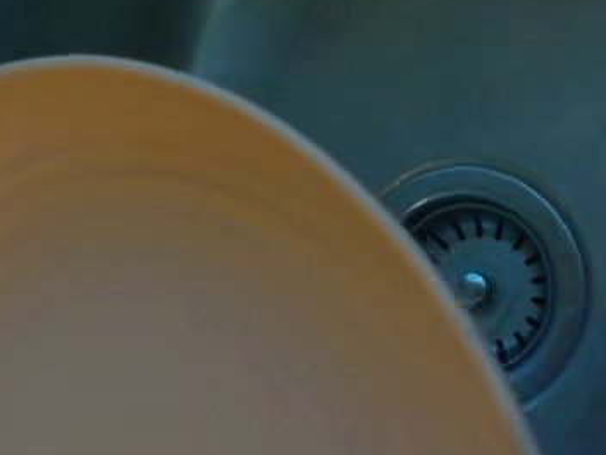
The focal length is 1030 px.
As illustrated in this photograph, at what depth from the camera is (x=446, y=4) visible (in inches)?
20.04

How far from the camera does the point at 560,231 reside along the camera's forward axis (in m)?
0.471

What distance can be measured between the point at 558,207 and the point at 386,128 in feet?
0.316

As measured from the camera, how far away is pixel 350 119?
1.731ft

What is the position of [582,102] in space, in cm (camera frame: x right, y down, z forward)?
(12.8, -5.7, 47.3)

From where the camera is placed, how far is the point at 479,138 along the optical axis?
49.4 cm

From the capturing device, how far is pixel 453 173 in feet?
1.628

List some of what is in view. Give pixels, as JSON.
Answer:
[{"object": "plate", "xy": [119, 361]}]

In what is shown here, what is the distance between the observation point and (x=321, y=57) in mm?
539

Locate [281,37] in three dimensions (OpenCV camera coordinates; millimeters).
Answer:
(-12, -103, 551)

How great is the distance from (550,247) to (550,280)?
15 millimetres

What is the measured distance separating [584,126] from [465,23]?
8.0 centimetres

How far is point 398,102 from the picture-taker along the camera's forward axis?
516 millimetres

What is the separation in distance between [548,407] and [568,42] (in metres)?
0.168

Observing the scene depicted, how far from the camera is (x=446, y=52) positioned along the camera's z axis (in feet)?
1.663
